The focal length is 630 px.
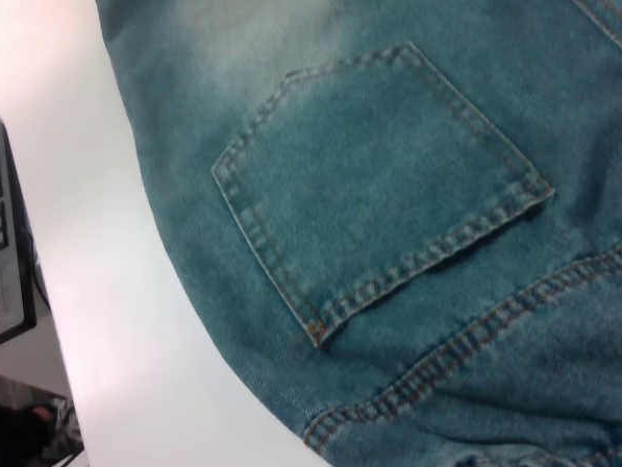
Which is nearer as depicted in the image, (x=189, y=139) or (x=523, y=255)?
(x=523, y=255)

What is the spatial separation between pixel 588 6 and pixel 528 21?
0.025 m

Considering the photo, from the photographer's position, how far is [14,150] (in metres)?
0.377

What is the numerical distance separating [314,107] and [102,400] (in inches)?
6.68

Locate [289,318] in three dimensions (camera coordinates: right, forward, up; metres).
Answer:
(-0.009, 0.271, -0.037)

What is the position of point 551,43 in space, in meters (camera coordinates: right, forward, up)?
(0.106, 0.282, 0.084)

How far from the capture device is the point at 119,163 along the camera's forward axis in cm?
34.5

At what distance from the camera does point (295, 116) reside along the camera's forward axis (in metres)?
0.313

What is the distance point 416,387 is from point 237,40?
215 mm

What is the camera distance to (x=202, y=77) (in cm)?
34.7

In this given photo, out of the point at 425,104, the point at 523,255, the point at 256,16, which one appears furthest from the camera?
the point at 256,16

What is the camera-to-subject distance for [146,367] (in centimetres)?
28.8

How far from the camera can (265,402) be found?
0.260 meters

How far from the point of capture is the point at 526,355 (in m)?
0.226

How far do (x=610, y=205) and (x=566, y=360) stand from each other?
0.066 metres

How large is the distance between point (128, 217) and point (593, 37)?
0.235 meters

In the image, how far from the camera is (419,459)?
0.766 ft

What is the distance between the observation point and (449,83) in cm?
29.3

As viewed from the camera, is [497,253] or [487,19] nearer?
[497,253]

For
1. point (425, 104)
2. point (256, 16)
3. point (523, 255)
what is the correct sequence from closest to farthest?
point (523, 255) → point (425, 104) → point (256, 16)

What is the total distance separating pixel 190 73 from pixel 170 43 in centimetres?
3.0

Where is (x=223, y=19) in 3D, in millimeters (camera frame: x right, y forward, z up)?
(-50, 362, 122)
